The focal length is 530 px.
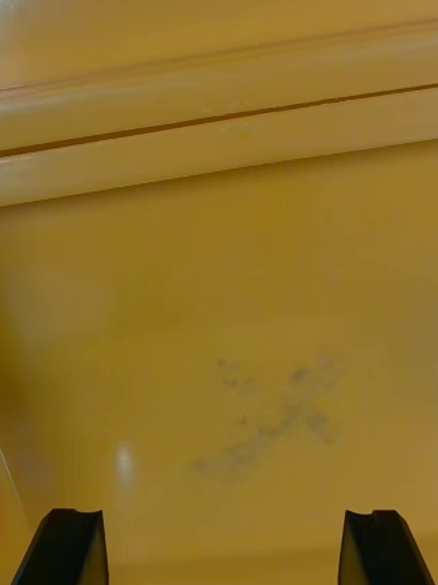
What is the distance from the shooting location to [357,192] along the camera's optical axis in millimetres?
228

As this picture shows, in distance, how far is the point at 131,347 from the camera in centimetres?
25.9

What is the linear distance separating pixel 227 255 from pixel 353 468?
137mm

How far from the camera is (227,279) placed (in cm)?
24.4

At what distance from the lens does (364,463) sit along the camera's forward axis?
0.283 meters

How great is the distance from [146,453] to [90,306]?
0.087 meters

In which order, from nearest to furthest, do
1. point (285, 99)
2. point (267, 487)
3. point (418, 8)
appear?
point (285, 99) → point (418, 8) → point (267, 487)

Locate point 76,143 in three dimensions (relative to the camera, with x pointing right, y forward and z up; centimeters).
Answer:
(-4.4, 16.1, 4.6)

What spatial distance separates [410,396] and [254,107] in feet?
0.580

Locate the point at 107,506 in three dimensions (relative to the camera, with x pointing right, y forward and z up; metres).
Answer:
(-0.062, 0.298, -0.117)

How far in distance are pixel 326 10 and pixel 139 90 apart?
0.305ft

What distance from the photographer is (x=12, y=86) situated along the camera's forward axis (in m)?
0.214

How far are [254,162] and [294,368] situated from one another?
0.420 feet

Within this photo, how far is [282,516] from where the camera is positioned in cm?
29.8

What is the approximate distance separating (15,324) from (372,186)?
6.97 inches

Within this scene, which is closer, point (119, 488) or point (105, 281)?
point (105, 281)

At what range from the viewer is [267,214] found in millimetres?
232

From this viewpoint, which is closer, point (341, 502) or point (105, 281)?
point (105, 281)

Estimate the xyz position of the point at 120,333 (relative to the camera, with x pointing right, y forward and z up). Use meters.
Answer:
(-0.047, 0.256, -0.019)

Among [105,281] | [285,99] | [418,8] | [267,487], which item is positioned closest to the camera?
[285,99]

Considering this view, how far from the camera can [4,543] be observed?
0.287 metres

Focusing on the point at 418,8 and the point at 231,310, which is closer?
the point at 418,8

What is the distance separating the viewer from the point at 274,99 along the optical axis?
15.5 cm
